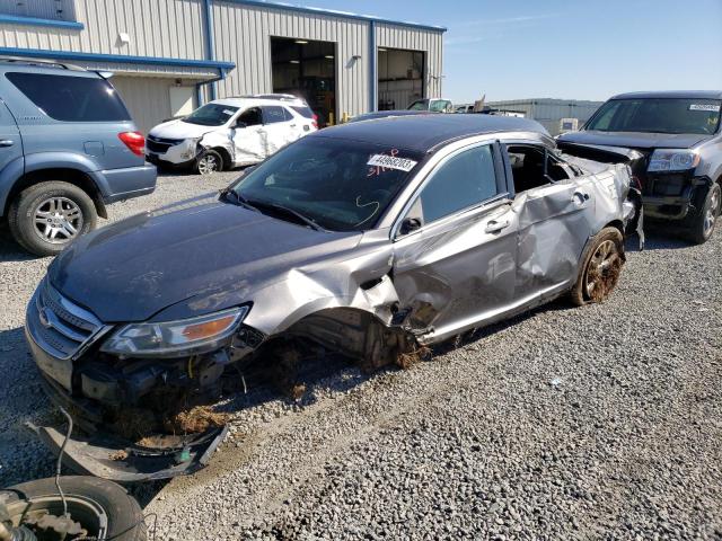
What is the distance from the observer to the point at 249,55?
2139 centimetres

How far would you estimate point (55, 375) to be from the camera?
2801mm

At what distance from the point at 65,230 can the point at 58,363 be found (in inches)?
169

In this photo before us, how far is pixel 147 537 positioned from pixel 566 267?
368 cm

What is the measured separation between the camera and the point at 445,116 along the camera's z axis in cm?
481

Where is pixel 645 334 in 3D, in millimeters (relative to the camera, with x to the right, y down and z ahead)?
(2311, 517, 4664)

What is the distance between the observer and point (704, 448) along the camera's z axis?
314 cm

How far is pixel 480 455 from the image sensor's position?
9.91 feet

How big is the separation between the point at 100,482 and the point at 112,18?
1908 cm

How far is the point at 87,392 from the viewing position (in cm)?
269

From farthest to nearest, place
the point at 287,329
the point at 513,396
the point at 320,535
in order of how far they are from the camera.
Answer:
the point at 513,396
the point at 287,329
the point at 320,535

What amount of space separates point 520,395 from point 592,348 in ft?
3.45

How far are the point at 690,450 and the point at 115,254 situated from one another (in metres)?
3.33

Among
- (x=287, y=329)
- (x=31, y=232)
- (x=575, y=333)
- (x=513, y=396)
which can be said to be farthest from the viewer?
(x=31, y=232)

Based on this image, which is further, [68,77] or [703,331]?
[68,77]

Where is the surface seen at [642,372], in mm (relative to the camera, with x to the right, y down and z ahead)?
(1963, 712, 4008)

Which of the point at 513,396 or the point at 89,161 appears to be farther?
the point at 89,161

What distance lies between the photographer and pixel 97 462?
8.23 feet

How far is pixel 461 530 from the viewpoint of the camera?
2.51 m

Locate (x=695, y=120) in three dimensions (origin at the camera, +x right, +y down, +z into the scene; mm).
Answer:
(4640, -2089, 7973)

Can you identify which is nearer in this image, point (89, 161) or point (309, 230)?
point (309, 230)

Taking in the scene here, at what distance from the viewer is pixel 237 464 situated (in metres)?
2.95

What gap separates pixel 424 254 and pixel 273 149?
11.6 m
